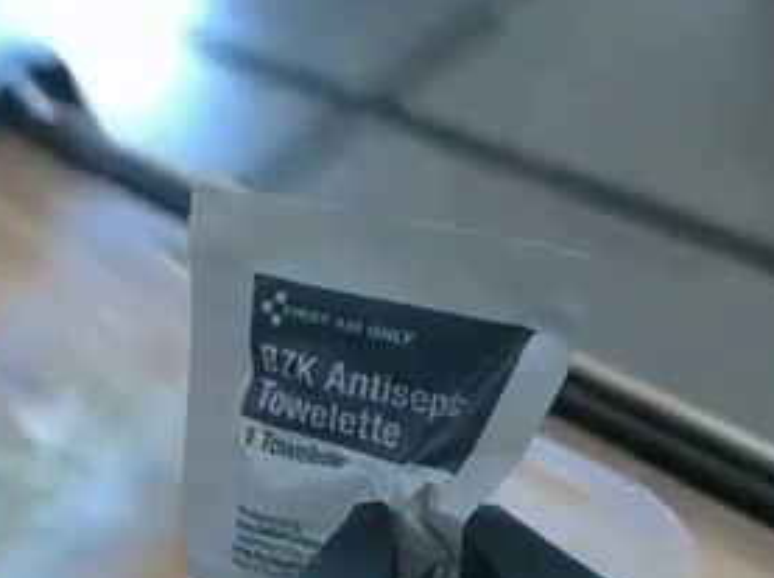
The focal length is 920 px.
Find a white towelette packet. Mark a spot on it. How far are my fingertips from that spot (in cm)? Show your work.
Where the fingertips would meet: at (448, 553), depth ≈ 10.9 cm
White towelette packet: at (353, 406), depth ≈ 11.3 cm
Forward = object depth - fingertip depth = 11.3 - 10.9 = 0.4 cm
Right of the fingertips ≈ -1.1 cm
Down from the fingertips ≈ -1.7 cm
Distance = √(forward² + right² + down²) = √(0.4² + (-1.1)² + (-1.7)²) = 2.1 cm
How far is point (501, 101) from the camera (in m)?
2.148
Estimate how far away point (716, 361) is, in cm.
159.7
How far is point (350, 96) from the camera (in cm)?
223.6
